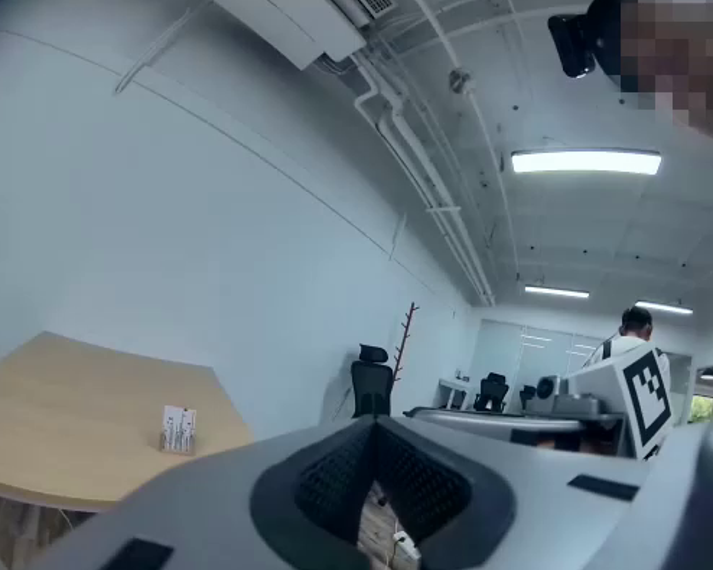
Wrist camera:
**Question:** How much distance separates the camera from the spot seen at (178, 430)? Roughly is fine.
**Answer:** 0.4 meters

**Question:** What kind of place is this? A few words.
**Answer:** an office or workspace

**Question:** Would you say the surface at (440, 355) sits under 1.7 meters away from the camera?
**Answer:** nope

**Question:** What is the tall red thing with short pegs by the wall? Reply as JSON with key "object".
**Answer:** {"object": "coat rack"}

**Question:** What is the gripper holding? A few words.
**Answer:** nothing

